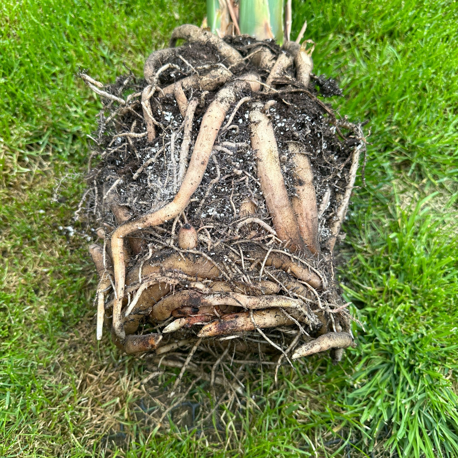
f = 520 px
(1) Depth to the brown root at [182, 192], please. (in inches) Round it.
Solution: 18
